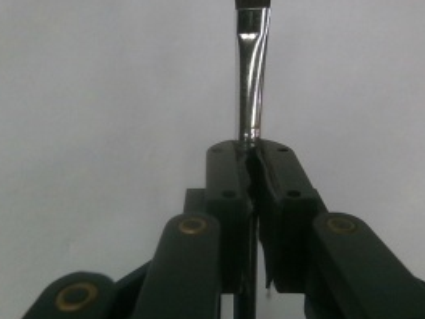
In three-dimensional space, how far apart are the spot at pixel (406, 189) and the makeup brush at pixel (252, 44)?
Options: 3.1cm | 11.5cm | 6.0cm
11.5cm
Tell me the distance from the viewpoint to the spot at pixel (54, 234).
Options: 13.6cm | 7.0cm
13.6cm
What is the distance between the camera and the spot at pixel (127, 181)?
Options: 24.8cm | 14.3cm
14.3cm
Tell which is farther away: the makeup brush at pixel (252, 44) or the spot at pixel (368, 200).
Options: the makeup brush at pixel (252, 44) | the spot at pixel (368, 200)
the spot at pixel (368, 200)
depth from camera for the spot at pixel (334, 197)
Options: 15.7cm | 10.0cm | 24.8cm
15.7cm
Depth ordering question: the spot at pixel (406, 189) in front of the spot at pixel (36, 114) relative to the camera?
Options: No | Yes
No
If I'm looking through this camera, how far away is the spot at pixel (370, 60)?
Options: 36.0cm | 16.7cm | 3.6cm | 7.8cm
16.7cm
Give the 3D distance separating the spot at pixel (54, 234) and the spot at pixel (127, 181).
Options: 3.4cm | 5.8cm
3.4cm
